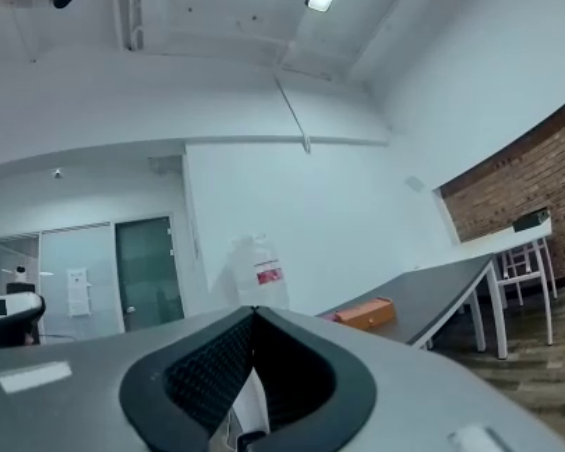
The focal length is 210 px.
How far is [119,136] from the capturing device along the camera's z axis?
105.2 cm

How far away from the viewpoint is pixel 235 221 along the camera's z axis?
127.9 cm

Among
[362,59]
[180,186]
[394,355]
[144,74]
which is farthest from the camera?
[180,186]

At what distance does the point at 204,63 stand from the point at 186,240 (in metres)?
2.12

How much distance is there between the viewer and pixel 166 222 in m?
2.67

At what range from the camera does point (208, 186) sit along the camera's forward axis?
128.1 cm

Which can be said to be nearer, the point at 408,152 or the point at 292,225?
the point at 292,225

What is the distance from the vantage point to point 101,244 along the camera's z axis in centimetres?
220.2

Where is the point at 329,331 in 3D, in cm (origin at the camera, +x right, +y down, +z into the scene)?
(2.1, 4.6, 8.7)

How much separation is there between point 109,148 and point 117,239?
6.066ft

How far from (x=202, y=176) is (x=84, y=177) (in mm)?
2563

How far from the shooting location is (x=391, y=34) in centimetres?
159.2

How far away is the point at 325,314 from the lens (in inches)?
47.77

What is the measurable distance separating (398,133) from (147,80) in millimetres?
2540

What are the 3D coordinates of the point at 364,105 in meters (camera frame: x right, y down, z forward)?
(0.981, -1.376, 2.171)

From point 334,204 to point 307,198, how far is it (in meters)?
0.23

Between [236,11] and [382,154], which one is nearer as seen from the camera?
[236,11]

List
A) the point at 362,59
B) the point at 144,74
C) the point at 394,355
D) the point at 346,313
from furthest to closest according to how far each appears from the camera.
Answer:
the point at 362,59
the point at 144,74
the point at 346,313
the point at 394,355

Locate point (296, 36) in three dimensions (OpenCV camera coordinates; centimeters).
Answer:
(17.1, -175.2, 154.7)

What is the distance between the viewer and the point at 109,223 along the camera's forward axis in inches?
90.97

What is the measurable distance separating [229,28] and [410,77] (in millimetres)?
1906

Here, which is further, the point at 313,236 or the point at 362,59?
the point at 362,59

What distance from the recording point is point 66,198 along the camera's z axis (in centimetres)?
209.0
